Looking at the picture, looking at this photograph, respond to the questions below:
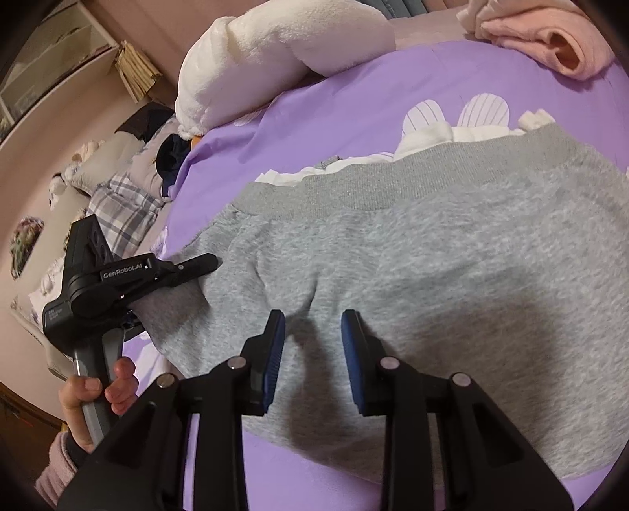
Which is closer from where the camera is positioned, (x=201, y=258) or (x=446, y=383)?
(x=446, y=383)

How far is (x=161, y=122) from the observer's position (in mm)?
947

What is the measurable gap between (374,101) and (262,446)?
1.183 ft

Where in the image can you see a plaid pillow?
(118, 212)

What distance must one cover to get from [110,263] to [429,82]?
0.361m

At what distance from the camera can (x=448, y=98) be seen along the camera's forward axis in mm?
188

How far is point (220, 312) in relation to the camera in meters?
0.181

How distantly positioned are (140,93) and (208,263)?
5.342 feet

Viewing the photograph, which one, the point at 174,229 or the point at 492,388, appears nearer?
the point at 492,388

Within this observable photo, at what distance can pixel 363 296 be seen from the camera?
0.123 metres

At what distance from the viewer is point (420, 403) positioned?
5.7 centimetres

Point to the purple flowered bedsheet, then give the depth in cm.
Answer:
(354, 118), 26.4 cm

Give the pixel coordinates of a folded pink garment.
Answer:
(550,39)

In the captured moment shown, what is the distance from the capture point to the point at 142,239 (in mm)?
681

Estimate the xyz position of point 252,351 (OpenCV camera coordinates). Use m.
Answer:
(-0.025, 0.038, 0.089)

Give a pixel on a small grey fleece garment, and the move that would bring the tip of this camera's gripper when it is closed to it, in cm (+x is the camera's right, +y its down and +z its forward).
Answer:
(433,275), offset (5.4, -2.8, -2.5)

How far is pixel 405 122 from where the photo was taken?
0.706 feet

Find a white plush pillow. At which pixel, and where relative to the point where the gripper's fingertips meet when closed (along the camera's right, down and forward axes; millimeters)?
(283, 51), offset (-46, -321, 112)

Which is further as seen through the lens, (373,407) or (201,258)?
(201,258)

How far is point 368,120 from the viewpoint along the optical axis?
0.824 ft

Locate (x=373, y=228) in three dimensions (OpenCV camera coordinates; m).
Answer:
(0.036, -0.017, 0.146)

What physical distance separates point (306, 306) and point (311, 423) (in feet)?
0.227
